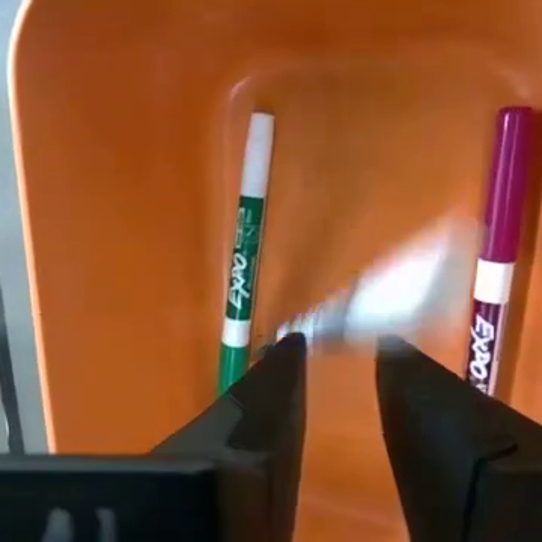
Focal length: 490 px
The way the orange bin at pixel [386, 76] must go, vertically in the frame, to land at the green-and-white marker at pixel [238, 307] is down.
The green-and-white marker at pixel [238, 307] sits, compared with the purple marker at pixel [514, 122], to the left in the photo.
If the orange bin at pixel [386, 76] were picked up and set down at the green-and-white marker at pixel [238, 307], it would have traveled across the image to the left.
Looking at the image, the green-and-white marker at pixel [238, 307] is positioned relative to the purple marker at pixel [514, 122] in this vertical direction: down.
